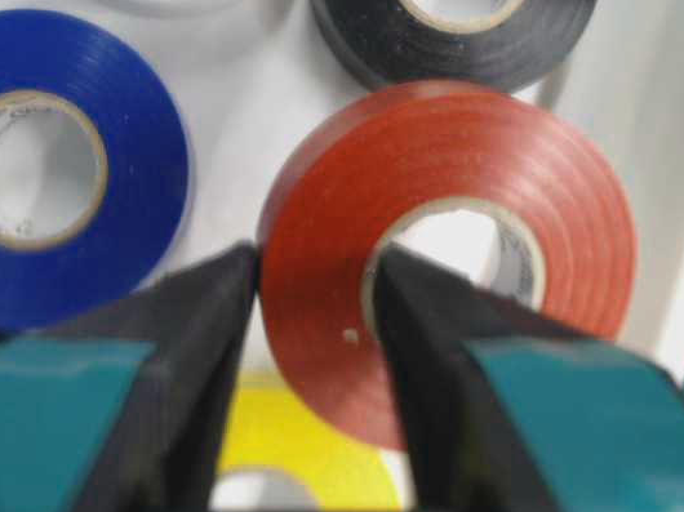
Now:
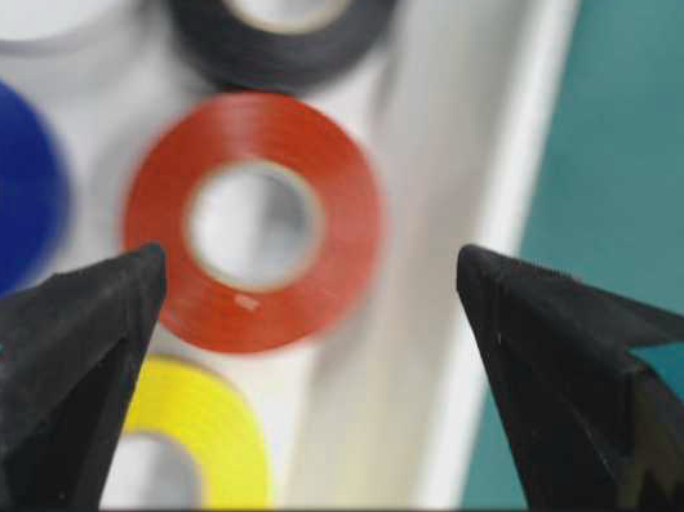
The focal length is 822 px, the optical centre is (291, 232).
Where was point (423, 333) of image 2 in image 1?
hidden
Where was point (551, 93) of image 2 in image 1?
out of view
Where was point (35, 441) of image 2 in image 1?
on the gripper
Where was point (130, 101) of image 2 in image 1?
[264, 81]
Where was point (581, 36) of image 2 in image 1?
out of view
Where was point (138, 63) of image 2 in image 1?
[277, 38]
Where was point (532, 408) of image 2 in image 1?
on the gripper
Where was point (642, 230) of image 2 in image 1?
out of view
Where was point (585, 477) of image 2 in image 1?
on the gripper
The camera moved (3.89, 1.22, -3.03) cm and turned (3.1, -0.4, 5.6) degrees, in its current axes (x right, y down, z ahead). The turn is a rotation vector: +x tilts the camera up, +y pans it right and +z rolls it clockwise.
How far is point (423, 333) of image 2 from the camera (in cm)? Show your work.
Same point in image 1: hidden, so can't triangulate
Estimated depth ≈ 23.1 cm
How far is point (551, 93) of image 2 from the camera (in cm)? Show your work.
Same point in image 1: out of view, so can't triangulate
Estimated depth ≈ 25.4 cm
